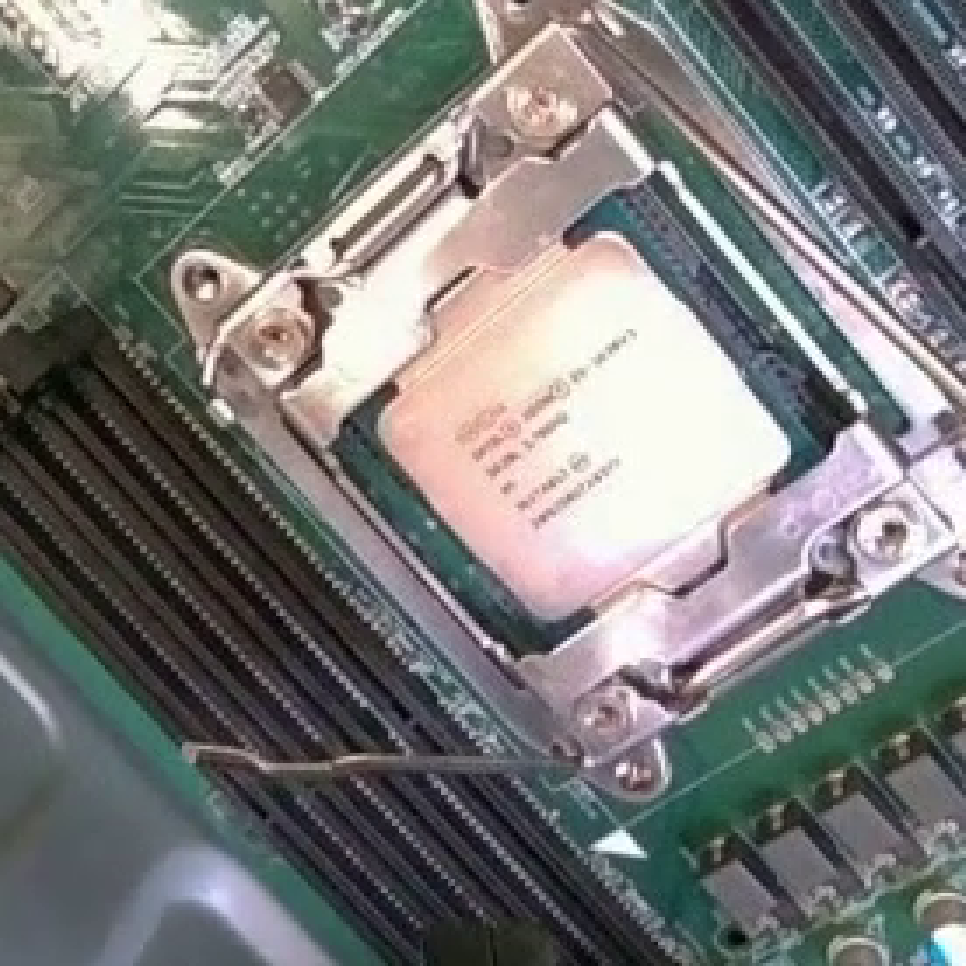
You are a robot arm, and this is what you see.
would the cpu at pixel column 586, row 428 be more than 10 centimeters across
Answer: No.
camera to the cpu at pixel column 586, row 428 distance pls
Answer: 17.8 centimeters.
